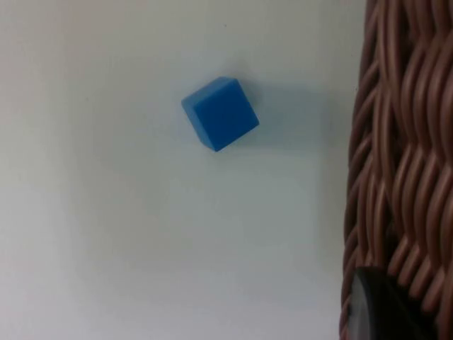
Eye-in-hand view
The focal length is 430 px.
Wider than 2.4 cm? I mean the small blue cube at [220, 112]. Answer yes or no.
yes
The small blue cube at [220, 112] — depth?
about 9.3 in
